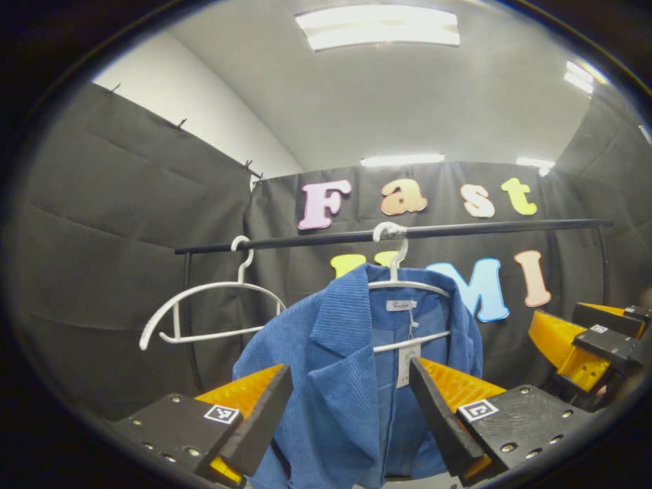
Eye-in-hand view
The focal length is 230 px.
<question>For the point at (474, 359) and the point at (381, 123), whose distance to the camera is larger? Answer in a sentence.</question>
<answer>When the point at (474, 359) and the point at (381, 123) are compared by camera distance, the farther is the point at (381, 123).</answer>
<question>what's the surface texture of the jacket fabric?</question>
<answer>It has fine ridges, like corduroy.</answer>
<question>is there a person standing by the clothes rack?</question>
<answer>No, nobody is standing by the rack.</answer>
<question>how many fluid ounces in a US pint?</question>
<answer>A US pint is 16 US fluid ounces.</answer>
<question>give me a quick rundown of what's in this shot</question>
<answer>A fisheye view past black and yellow gripper jaws shows a garment on a white hanger and an empty white hanger on a black rail, with colorful cutout letters on dark fabric behind.</answer>
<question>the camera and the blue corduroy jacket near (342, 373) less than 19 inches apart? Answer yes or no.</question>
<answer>Yes</answer>
